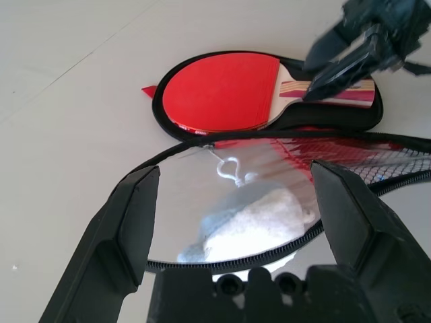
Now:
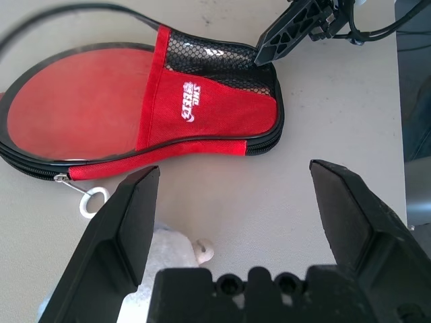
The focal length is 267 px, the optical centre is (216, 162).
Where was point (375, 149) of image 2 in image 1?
out of view
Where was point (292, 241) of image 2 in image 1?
hidden
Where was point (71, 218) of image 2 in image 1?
[211, 176]
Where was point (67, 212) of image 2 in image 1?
[208, 172]
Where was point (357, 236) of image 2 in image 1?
on the gripper
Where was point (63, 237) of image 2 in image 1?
[205, 189]
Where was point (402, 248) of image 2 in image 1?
on the gripper
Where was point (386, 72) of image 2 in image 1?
out of view
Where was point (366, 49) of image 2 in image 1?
out of view
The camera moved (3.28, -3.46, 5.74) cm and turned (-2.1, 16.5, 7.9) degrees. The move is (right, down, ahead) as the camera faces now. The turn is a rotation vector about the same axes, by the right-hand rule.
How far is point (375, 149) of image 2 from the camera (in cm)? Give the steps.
Same point in image 1: out of view, so can't triangulate
Depth by eye ≈ 25.0 cm
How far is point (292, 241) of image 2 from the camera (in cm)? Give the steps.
Same point in image 1: hidden, so can't triangulate
Depth by eye ≈ 20.4 cm
